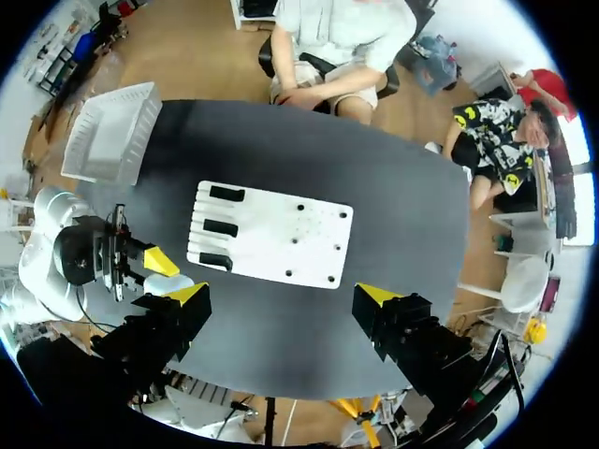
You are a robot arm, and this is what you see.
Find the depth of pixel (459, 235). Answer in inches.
Roughly 14.9in.
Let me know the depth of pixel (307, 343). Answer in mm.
Around 354mm.
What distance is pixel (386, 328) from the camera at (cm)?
The depth is 6.7cm.
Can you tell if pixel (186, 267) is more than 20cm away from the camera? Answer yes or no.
Yes.
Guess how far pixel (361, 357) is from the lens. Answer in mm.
The camera is 356mm from pixel (361, 357).
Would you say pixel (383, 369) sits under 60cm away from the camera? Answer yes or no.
Yes.
